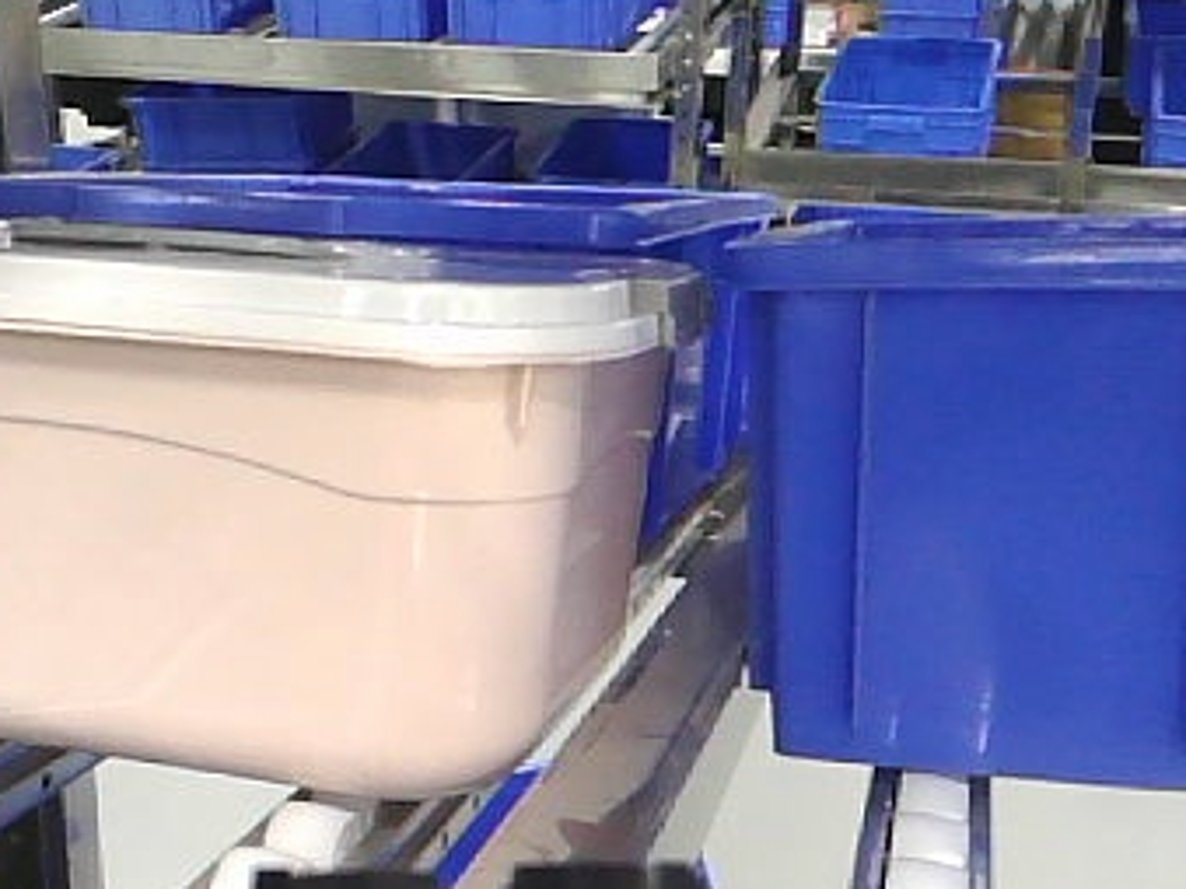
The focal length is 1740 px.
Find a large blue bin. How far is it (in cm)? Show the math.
Location: (1145, 502)
Opposite edges: (1152, 222), (1152, 785)
Size in the image = 785 - 222 = 563 px
Physical size ≈ 16.9 cm
Distance = focal length · physical size / size in the image = 1740 · 16.9 / 563 = 52.2 cm
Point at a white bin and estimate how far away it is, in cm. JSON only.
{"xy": [285, 516], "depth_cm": 47.4}
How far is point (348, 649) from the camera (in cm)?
48.0
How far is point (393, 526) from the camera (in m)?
0.466
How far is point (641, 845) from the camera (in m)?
0.443
